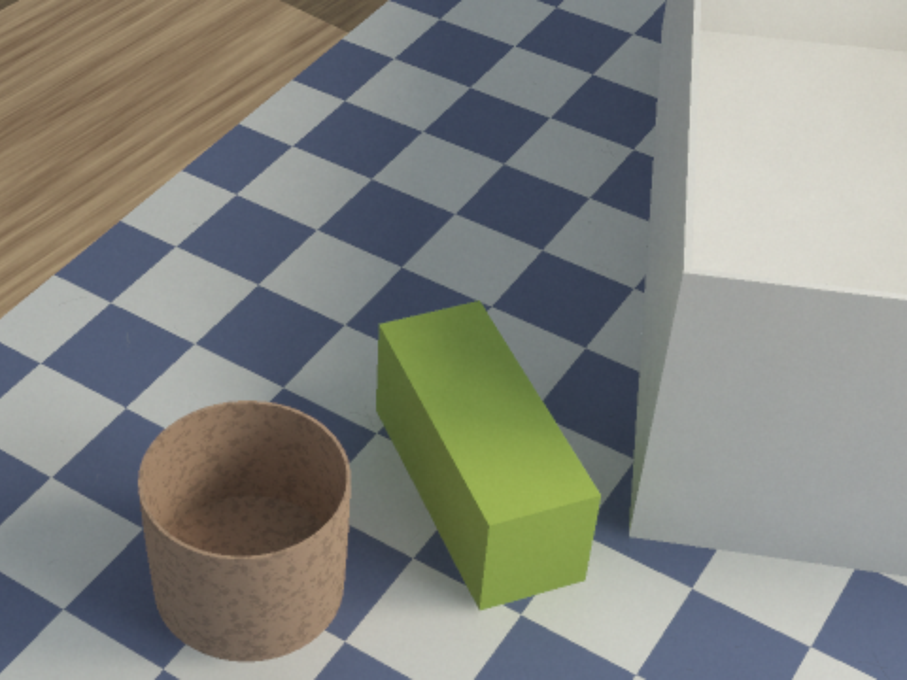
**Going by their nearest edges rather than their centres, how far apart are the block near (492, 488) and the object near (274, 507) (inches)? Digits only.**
1.2

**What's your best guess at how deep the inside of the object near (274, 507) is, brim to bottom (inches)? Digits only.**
1.5

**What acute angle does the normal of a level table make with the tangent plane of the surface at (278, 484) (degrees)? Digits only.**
2

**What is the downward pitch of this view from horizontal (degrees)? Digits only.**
43

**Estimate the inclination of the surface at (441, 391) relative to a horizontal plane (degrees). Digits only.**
0

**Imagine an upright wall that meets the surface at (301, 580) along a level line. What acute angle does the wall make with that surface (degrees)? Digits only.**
1

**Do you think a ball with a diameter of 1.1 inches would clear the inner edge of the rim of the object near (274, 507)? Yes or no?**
yes

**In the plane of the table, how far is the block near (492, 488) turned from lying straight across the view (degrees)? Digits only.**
67

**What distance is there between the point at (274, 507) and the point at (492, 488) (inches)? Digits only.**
2.8

